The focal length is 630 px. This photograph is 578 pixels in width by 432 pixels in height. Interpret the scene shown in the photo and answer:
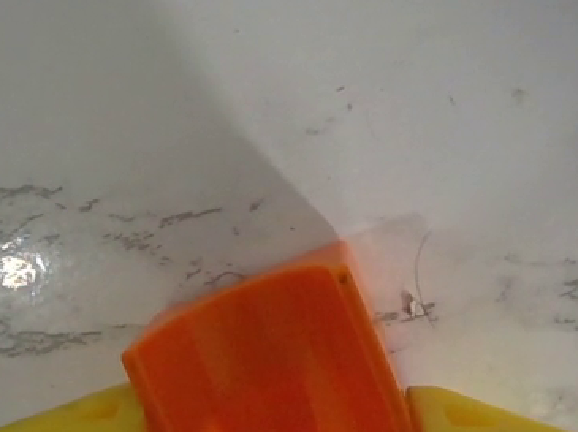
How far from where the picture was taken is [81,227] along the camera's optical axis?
9.8 centimetres

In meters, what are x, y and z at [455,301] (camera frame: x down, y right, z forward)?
(0.013, 0.025, 0.094)

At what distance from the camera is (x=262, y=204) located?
9.5cm

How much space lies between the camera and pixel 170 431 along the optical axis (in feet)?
0.28

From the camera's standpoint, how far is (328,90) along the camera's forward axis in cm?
9.2

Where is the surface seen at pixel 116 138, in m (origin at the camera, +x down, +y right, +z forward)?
(-0.012, -0.027, 0.095)

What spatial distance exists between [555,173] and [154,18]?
6.4 centimetres

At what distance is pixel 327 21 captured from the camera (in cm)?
9.0

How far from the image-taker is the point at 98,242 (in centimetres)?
9.8

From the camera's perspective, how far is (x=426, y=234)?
0.306 ft

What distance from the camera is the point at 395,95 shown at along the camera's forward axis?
0.09 meters

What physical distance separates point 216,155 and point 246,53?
16mm

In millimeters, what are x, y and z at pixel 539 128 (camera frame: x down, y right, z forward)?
(-13, 36, 90)

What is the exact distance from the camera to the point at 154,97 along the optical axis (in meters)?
0.09

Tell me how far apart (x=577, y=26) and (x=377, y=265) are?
0.04 meters

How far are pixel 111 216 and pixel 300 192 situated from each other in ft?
0.10

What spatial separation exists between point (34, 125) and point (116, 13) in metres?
0.02

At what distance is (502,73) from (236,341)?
54 mm
